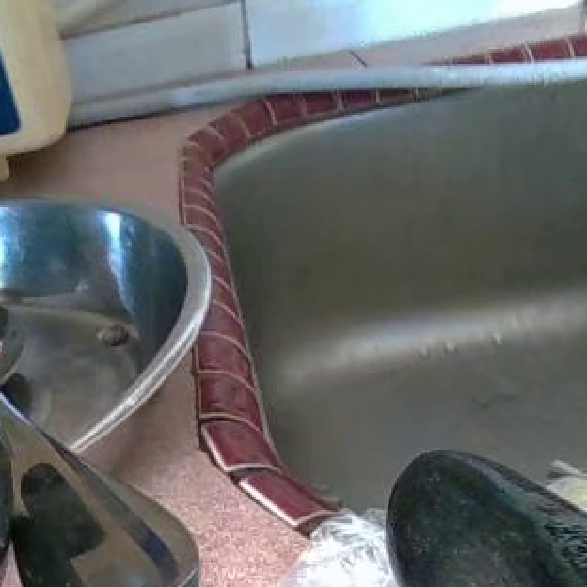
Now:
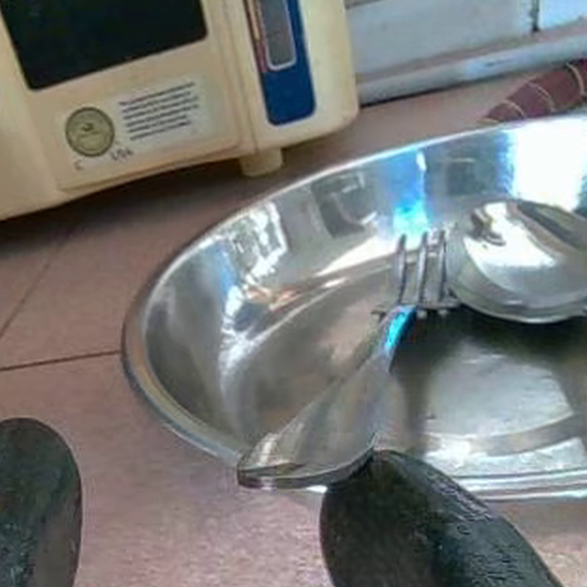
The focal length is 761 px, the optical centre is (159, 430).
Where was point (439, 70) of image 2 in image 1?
[156, 96]
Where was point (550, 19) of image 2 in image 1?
[261, 58]
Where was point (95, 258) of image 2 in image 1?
out of view
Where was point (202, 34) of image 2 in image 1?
out of view
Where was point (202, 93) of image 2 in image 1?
out of view
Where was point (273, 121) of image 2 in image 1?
out of view
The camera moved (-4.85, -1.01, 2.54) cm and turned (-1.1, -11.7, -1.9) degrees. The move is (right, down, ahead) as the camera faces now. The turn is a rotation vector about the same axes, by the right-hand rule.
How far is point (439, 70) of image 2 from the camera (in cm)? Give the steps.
In image 1: (156, 96)
Lens distortion: small
With the camera's turn undone = (156, 96) rotated by (1.1, 11.7, 1.9) degrees = (326, 74)
Disparity in x = 326 − 439 = -113 px
Pixels from centre = 326 − 159 = 167 px
Depth = (focal length × move right − pixels from centre × move ahead) ÷ disparity = (761 × (-4.85) − 167 × 2.54) ÷ (-113) = (-3690.85 − 424.18) ÷ (-113) = -4115.03 ÷ (-113) = 36.4 cm
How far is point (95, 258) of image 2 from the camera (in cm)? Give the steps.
In image 1: out of view, so can't triangulate
Estimated depth ≈ 31.7 cm
